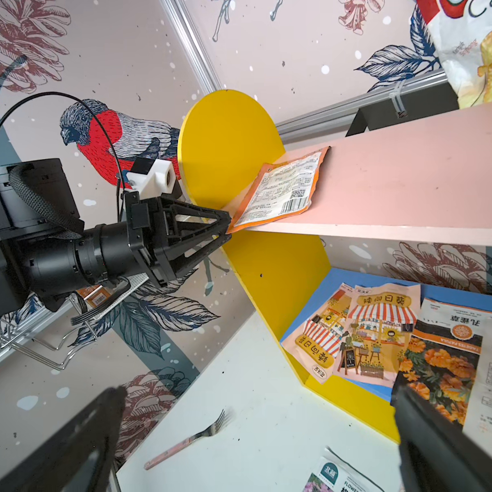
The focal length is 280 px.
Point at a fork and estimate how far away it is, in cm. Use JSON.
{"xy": [214, 427], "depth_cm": 60.8}
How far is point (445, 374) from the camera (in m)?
0.35
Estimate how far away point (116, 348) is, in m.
0.68
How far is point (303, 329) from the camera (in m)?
0.51
